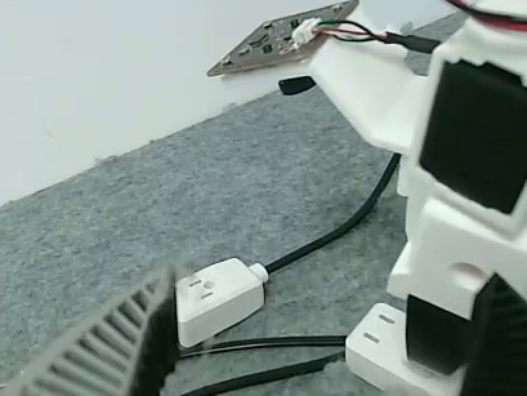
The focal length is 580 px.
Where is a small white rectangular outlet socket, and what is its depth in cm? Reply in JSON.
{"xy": [375, 346], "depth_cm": 24.6}
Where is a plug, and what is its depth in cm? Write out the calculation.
Position in the image: (223, 294)
Edges: (203, 268), (232, 326)
Apparent size = sqrt((232 - 203)^2 + (326 - 268)^2) = 65 px
Real size: about 3.5 cm
Distance from the camera = focal length * real size / apparent size = 580 * 3.5 / 65 = 31.2 cm
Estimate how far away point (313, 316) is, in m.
0.291
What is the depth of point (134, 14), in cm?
44.8
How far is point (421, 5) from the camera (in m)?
0.559
